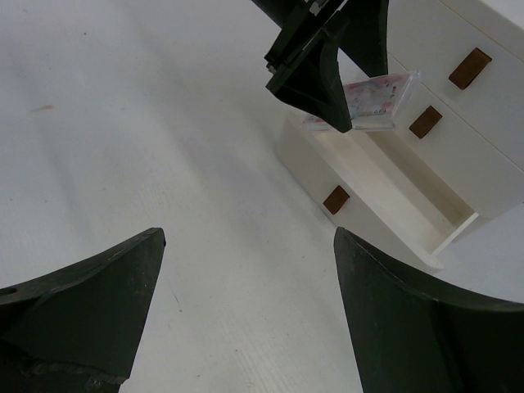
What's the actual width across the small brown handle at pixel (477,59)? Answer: roughly 2.1 cm
